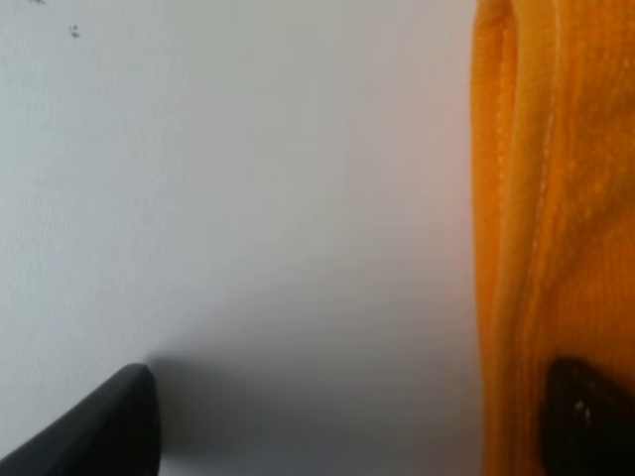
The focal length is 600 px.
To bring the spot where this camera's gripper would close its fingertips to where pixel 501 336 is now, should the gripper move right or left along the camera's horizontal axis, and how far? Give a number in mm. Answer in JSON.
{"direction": "right", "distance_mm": 31}

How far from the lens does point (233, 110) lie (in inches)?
4.37

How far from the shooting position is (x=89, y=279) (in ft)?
0.380

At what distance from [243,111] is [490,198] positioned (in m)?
0.050

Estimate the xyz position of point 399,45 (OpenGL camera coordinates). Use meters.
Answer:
(0.014, 0.037, -0.114)

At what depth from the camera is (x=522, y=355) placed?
0.116 m

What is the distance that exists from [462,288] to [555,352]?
0.069ft

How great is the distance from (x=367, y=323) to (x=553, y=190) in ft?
0.143

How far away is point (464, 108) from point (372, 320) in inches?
1.80

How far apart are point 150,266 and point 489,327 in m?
0.067

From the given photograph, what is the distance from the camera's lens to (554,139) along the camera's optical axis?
10.5 cm

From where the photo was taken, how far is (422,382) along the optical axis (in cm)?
12.6

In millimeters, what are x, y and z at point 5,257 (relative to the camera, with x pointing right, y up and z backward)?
(-59, -3, -114)

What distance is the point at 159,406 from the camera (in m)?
0.122

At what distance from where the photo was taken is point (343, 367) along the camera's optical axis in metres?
0.124

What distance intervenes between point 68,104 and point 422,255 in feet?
0.236

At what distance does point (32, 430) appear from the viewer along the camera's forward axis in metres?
0.120

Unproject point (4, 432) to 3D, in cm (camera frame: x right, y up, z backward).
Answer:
(-6.3, -3.8, -11.9)

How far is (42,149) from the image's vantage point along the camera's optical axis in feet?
0.362

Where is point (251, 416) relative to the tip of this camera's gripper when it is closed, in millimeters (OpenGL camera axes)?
(-18, -6, 0)

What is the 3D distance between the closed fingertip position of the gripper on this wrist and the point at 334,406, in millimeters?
4
